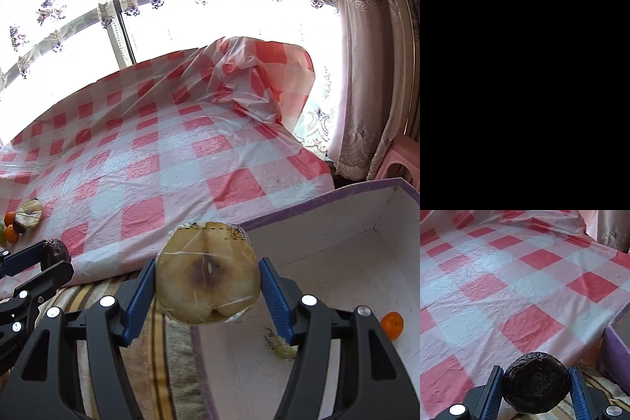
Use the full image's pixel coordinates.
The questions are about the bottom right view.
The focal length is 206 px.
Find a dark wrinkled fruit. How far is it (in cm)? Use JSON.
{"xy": [535, 382], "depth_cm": 11.3}
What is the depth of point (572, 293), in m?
0.266
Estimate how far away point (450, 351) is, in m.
0.208
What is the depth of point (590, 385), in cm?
19.5
